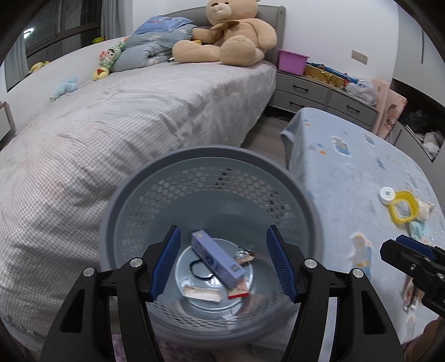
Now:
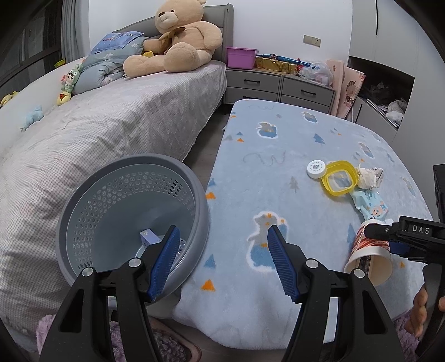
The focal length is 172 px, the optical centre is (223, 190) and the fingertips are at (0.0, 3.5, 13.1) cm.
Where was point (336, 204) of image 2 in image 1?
[398, 230]
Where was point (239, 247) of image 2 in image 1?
[343, 265]
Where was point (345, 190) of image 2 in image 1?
[407, 219]
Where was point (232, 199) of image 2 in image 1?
[331, 215]
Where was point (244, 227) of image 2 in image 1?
[344, 246]
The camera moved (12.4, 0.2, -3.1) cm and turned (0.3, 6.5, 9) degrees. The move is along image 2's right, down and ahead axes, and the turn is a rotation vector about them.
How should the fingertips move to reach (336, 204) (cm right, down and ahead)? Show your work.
In image 1: (398, 230)
Lens distortion: too large to triangulate
Depth by eye ≈ 25.5 cm
Right of the camera ≈ 20.0 cm
Down from the camera ≈ 2.5 cm
From the fingertips = (right, down, depth) - fingertips = (20.0, 2.5, 25.5) - (0.0, 3.5, 13.1) = (20.0, -1.0, 12.4) cm
Between the fingers? no
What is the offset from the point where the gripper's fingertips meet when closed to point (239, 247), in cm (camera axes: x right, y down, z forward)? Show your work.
In image 1: (343, 265)
Lens distortion: too large to triangulate
Depth by eye ≈ 20.9 cm
Right of the camera ≈ 2.1 cm
Down from the camera ≈ 7.2 cm
From the fingertips = (right, down, depth) - fingertips = (2.1, 7.2, 20.9) - (0.0, 3.5, 13.1) = (2.1, 3.7, 7.8) cm
Between the fingers? no
